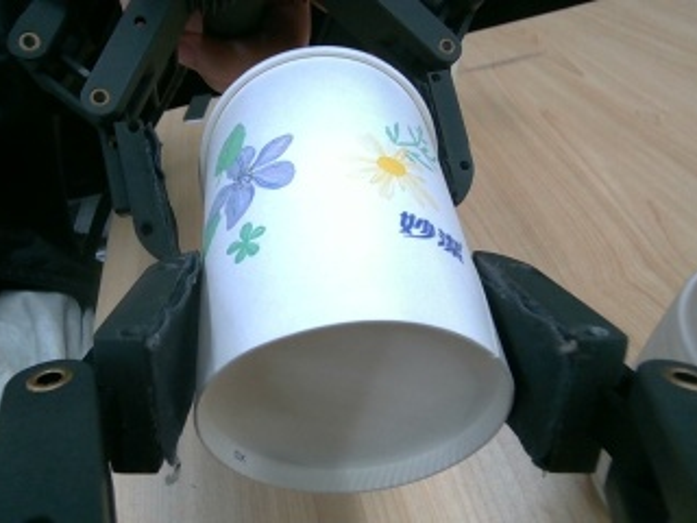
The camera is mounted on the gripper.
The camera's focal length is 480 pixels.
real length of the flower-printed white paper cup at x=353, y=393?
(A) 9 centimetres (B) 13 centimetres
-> (A)
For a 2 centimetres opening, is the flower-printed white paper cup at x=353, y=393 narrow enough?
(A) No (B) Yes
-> (A)
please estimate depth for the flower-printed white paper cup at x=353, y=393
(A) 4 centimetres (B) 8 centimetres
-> (B)
